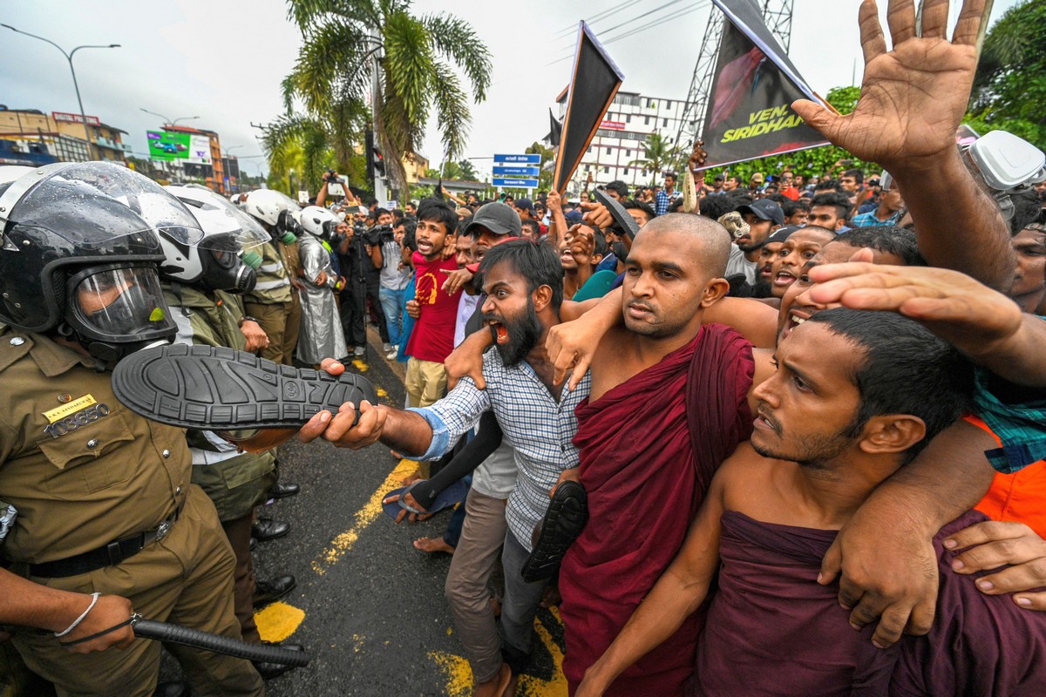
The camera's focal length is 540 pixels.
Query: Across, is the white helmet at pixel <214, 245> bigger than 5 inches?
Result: Yes
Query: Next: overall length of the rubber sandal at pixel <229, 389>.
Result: Around 11.5 inches
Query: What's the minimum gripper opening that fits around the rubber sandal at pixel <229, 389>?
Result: Around 3.5 inches
